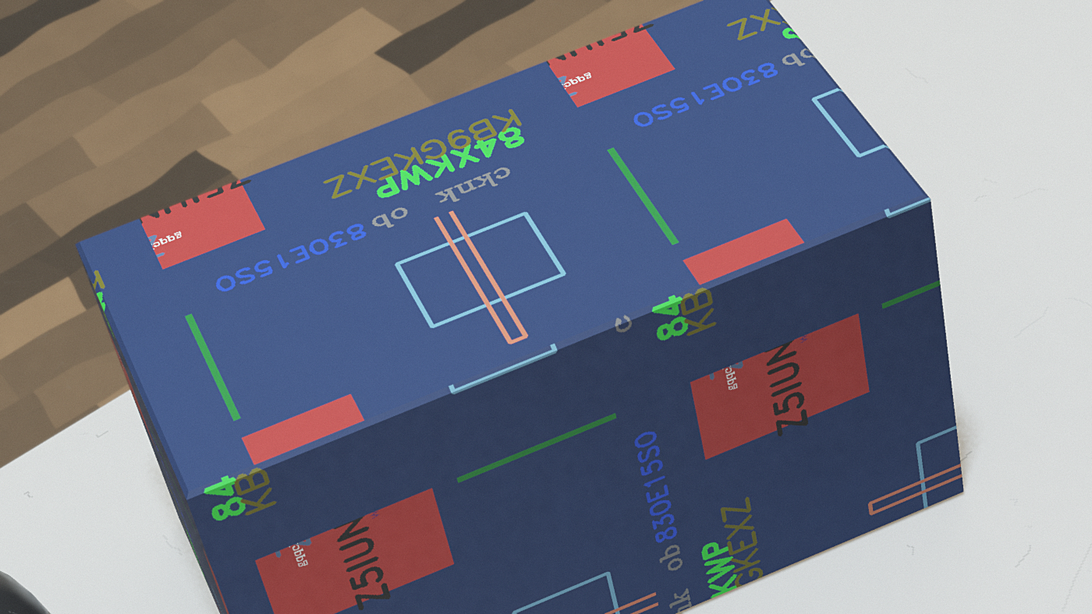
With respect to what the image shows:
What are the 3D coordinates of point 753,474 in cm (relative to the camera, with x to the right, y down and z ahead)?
(3.5, 2.8, 50.2)

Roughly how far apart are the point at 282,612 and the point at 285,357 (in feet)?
0.136

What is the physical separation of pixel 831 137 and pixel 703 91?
2.7 cm

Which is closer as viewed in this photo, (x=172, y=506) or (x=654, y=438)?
(x=654, y=438)

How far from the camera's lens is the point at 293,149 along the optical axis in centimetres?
179.6

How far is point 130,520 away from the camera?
21.93 inches

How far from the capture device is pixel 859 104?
60.8 cm

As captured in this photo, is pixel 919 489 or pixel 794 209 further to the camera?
pixel 919 489

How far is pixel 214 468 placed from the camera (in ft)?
1.511

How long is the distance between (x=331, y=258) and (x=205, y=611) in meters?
0.082

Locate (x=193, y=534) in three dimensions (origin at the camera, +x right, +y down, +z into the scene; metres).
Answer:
(-0.059, 0.038, 0.500)

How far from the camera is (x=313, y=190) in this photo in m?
0.506

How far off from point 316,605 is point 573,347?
61mm

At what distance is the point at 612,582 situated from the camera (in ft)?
1.658

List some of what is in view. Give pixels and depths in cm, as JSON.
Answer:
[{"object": "box", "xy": [548, 340], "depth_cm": 46.9}]

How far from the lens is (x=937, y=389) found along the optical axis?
1.662 feet

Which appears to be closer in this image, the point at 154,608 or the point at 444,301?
the point at 444,301

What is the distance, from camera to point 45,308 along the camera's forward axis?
5.672 feet
